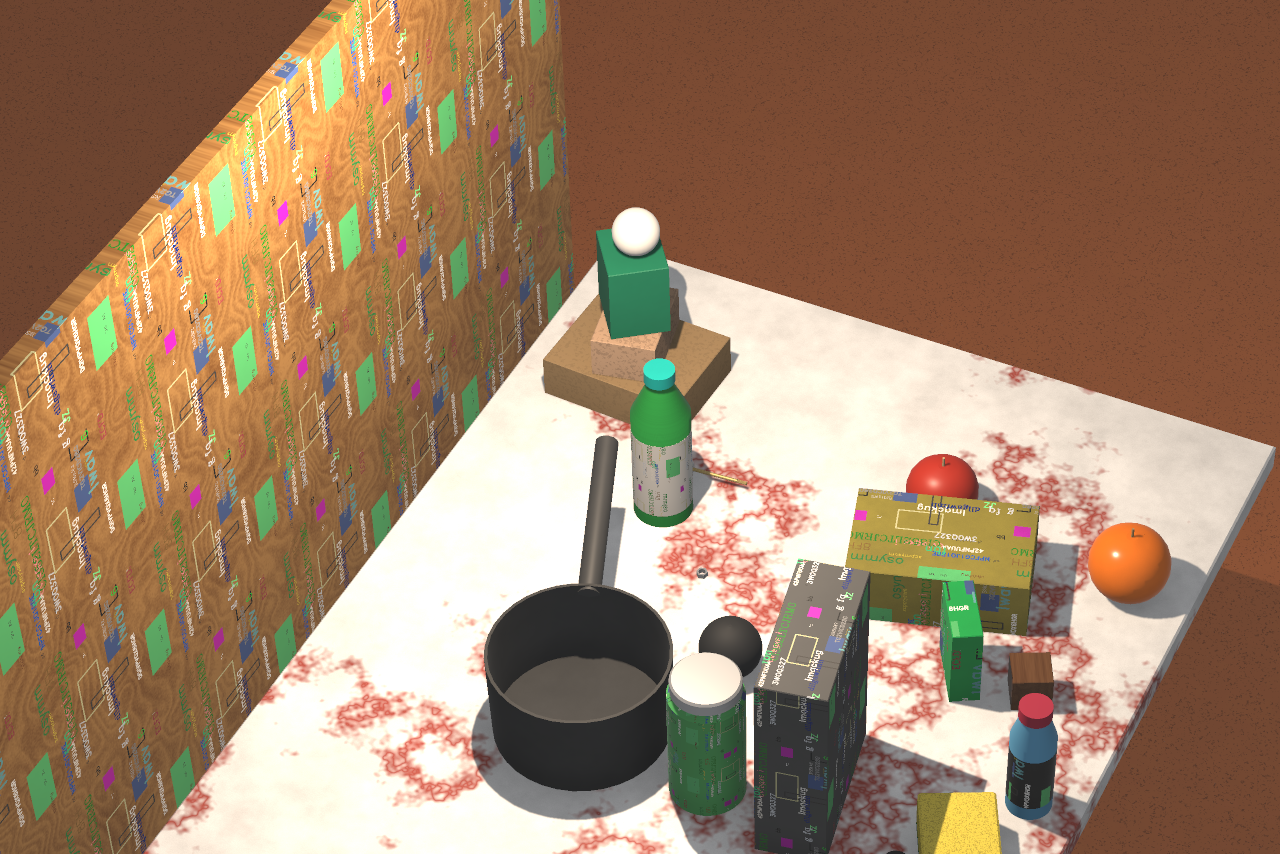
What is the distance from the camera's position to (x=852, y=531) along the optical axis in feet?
10.619

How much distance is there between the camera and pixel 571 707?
3.168m

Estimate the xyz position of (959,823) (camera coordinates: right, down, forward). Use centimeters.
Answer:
(27.8, 34.5, 301.1)

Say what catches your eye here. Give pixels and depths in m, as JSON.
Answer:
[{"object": "box", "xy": [961, 640], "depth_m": 3.109}]

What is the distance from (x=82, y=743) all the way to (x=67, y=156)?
217.1cm

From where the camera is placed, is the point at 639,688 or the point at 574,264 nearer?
the point at 639,688

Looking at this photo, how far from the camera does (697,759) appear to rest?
3.017 meters

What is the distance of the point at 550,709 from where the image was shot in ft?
10.391

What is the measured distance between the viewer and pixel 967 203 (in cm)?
491.7

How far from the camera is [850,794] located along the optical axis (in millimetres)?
3090

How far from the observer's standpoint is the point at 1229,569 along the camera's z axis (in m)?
4.385

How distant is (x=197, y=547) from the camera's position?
3.101 m

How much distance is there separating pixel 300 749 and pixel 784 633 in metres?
0.492

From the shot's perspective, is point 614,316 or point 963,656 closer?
point 963,656

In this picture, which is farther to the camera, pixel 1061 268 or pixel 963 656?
pixel 1061 268

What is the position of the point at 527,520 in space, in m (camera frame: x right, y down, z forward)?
(-0.109, 0.091, 3.350)

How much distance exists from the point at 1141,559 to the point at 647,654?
46.6cm

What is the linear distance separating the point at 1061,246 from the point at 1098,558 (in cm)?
167.8
